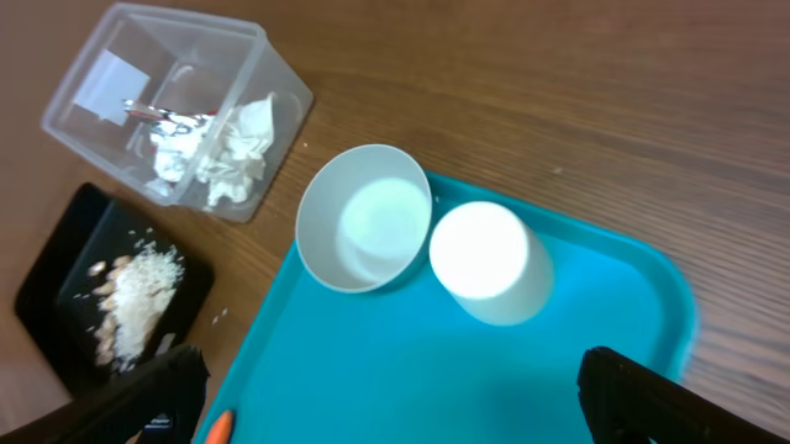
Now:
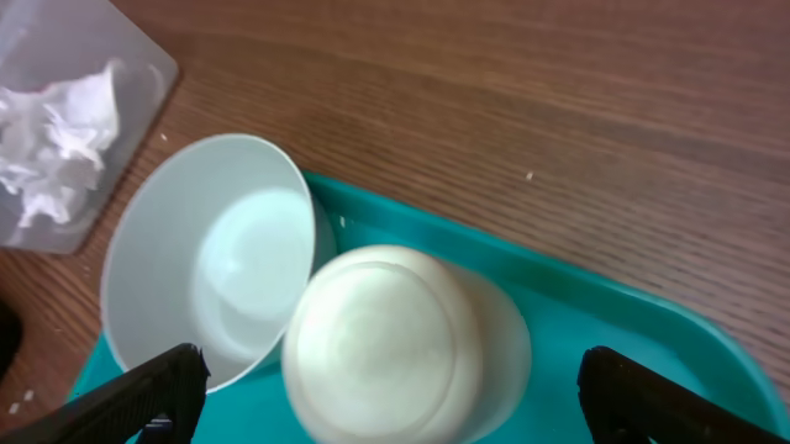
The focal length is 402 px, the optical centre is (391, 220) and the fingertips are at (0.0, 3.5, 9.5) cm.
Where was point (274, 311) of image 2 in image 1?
[395, 253]
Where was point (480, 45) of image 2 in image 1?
[528, 85]
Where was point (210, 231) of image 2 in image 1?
[348, 205]
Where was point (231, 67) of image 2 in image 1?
[352, 96]
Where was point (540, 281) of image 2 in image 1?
[562, 232]
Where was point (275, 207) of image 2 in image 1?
[393, 190]
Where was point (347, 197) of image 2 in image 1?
[442, 183]
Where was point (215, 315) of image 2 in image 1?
[353, 257]
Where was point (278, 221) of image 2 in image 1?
[396, 198]
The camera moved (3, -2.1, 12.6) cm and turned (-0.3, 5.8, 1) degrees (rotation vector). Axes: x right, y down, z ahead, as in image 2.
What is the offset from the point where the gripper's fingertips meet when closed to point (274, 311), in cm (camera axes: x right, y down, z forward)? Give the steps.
Same point in image 1: (395, 253)
Lens distortion: small
Without the rotation = (395, 253) rotated by (0.3, -5.8, -1) degrees = (355, 251)
Disparity in x = 355 - 274 = 81 px
Pixels from centre = 355 - 391 = -36 px
Depth = (focal length × move right - pixels from centre × move ahead) / disparity = (402 × 3 - (-36) × 12.6) / 81 = (1206 - (-453.6)) / 81 = 1659.6 / 81 = 20.5 cm
Right of the camera = (x - centre x) × depth / focal length = (274 - 391) × 20.5 / 402 = -6.0 cm
Down from the camera = (y - centre y) × depth / focal length = (311 - 220) × 20.5 / 402 = 4.6 cm
From the fingertips = (right, down, depth) - fingertips = (-6.0, 4.6, 20.5) - (0.0, 3.5, 9.5) = (-6.0, 1.1, 11.0) cm
Between the fingers? no
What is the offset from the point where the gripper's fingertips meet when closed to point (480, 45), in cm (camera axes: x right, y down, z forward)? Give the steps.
Same point in image 1: (528, 85)
Lens distortion: small
Without the rotation = (528, 85) rotated by (0.3, -5.8, -1) degrees = (482, 85)
Disparity in y = 85 - 45 = 40 px
Pixels from centre = 85 - 220 = -135 px
Depth = (focal length × move down - pixels from centre × move ahead) / disparity = (402 × (-2.1) - (-135) × 12.6) / 40 = (-844.2 - (-1701)) / 40 = 856.8 / 40 = 21.4 cm
Right of the camera = (x - centre x) × depth / focal length = (480 - 391) × 21.4 / 402 = 4.7 cm
Down from the camera = (y - centre y) × depth / focal length = (45 - 220) × 21.4 / 402 = -9.3 cm
From the fingertips = (right, down, depth) - fingertips = (4.7, -9.3, 21.4) - (0.0, 3.5, 9.5) = (4.7, -12.8, 11.9) cm
Between the fingers? no
